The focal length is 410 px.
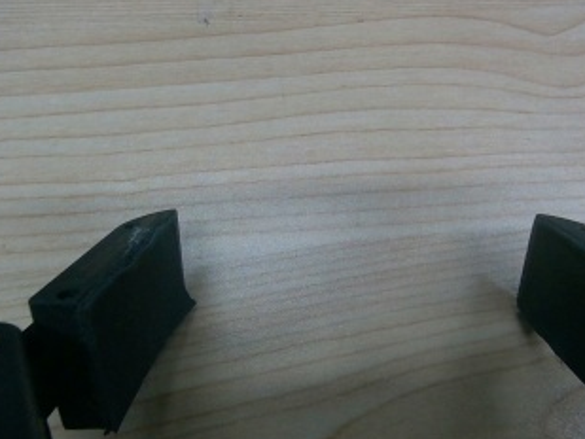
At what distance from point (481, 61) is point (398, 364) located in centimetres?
10.3

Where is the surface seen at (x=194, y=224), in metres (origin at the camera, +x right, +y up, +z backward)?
(-0.026, -0.001, -0.111)

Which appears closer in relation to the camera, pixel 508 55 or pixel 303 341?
pixel 303 341

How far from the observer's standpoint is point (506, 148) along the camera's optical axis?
118mm

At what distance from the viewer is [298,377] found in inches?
3.62

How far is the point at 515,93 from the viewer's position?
127 millimetres

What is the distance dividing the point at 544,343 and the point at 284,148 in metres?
0.084

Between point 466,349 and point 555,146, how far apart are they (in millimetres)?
69

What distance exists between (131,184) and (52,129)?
0.034 m

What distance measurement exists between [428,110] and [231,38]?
71 millimetres

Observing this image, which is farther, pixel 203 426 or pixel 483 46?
pixel 483 46

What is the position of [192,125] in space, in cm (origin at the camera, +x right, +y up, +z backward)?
(-3.0, 2.8, -12.6)

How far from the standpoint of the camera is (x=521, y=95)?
12.7cm

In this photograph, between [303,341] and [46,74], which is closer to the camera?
[303,341]

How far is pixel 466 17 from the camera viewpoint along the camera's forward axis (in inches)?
5.65

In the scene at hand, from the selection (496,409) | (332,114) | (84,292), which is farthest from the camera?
(332,114)

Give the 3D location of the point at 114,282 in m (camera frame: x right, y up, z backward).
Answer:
(-0.029, -0.010, -0.068)

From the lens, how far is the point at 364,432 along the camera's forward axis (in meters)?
0.086

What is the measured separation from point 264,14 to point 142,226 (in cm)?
9.9

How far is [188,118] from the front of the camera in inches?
5.01

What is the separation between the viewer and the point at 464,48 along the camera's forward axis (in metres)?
0.137

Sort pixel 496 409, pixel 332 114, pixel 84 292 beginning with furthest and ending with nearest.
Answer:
1. pixel 332 114
2. pixel 496 409
3. pixel 84 292

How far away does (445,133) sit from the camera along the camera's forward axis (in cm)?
12.1
